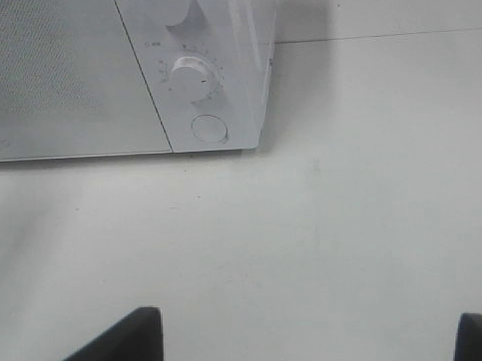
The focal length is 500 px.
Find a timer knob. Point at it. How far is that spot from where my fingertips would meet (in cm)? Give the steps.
Where the fingertips would meet: at (313, 345), depth: about 12.0 cm
Timer knob: at (194, 76), depth: about 43.4 cm
Forward = object depth - fingertip depth = 43.4 - 12.0 = 31.4 cm
Right of the fingertips: about -10.3 cm
Down from the fingertips: about -15.2 cm
Straight-line distance = sqrt(forward^2 + right^2 + down^2) = sqrt(31.4^2 + (-10.3)^2 + (-15.2)^2) = 36.4 cm
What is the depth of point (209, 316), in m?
0.404
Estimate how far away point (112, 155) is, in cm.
52.2
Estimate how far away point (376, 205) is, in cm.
46.9
